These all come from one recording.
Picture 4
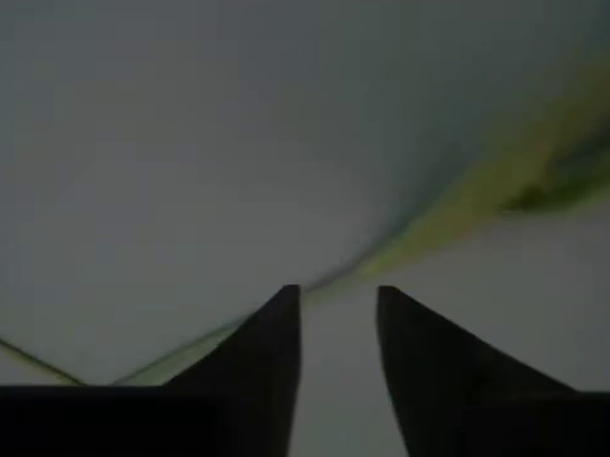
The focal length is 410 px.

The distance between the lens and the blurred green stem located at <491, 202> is 0.145m.
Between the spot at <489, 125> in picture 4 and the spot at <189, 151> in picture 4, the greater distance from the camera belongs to the spot at <189, 151> in picture 4.
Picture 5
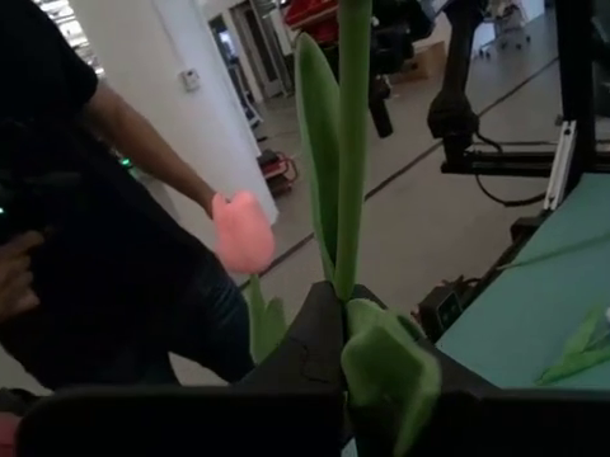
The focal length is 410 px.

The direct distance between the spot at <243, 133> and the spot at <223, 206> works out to 2.553m.
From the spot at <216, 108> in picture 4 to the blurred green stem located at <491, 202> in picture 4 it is 0.102m.
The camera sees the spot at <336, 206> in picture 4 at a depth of 0.156m.
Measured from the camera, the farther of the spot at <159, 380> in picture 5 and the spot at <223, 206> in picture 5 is the spot at <159, 380> in picture 5.
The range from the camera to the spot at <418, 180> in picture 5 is 2.952m.
